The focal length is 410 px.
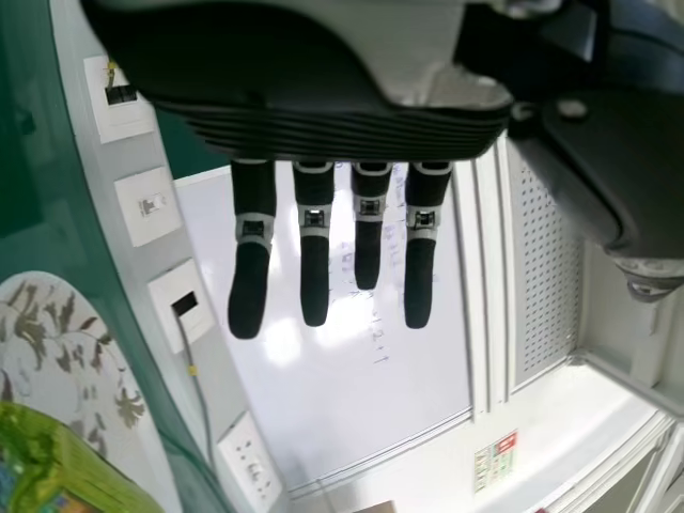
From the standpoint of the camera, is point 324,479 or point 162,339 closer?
point 162,339

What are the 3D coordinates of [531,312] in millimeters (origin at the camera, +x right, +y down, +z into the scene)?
(397, 149, 853)

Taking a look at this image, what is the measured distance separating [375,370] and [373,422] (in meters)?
0.126

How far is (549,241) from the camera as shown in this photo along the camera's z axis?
0.820 m

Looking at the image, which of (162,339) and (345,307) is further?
(345,307)

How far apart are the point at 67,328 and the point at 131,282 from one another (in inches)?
7.74

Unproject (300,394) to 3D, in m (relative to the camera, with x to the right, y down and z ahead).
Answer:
(-0.089, 0.262, 0.691)

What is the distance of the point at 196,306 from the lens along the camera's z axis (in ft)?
1.719

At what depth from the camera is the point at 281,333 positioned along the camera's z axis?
2.121 feet

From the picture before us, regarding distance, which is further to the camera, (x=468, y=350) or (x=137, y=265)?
(x=468, y=350)

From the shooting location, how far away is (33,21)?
0.314 meters

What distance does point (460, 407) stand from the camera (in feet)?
2.834

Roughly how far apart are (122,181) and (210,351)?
26.2 cm

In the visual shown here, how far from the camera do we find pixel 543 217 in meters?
0.795

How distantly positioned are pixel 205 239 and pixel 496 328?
599 mm

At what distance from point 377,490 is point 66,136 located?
895mm

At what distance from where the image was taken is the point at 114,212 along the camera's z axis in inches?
16.41

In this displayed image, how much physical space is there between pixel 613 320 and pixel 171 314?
0.899m

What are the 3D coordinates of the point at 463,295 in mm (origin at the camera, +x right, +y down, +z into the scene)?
(214, 97, 774)

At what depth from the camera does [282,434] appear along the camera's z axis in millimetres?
696

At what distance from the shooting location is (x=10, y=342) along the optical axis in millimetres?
171
